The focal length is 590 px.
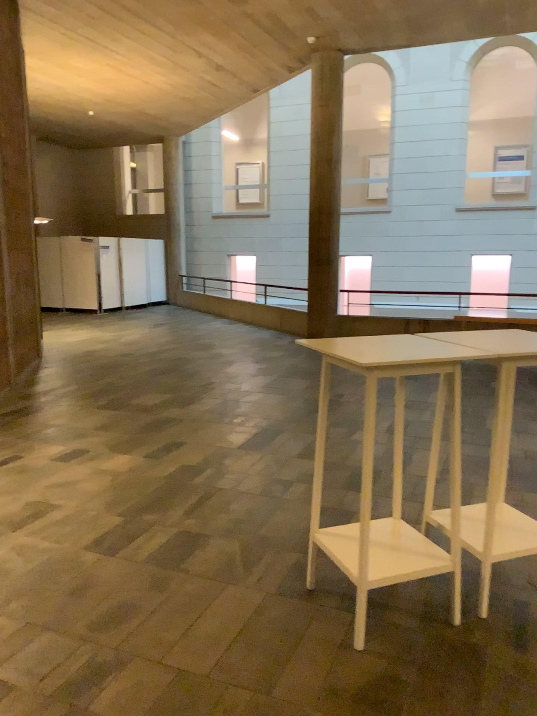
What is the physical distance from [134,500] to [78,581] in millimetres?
930

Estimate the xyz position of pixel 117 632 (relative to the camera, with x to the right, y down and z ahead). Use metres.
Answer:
(-0.63, 1.14, 2.45)

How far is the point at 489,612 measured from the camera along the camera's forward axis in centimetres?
259

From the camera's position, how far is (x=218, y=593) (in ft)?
9.00

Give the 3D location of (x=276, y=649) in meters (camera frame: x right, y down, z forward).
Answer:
(0.03, 1.16, 2.35)

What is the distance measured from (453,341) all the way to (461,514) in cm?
82

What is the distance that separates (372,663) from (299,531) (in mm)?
1137

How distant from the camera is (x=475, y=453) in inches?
170

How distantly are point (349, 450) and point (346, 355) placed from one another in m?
2.39

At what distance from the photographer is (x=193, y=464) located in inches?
171

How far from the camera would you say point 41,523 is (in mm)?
3432

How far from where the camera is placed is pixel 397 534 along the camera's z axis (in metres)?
2.69

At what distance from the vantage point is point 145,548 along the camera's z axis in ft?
10.3

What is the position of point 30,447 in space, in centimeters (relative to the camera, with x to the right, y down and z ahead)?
(-186, 71, 461)

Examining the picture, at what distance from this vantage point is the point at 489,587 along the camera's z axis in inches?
109

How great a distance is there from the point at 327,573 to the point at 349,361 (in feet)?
3.69

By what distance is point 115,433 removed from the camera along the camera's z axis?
4.97 m

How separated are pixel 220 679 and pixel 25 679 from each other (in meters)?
0.72
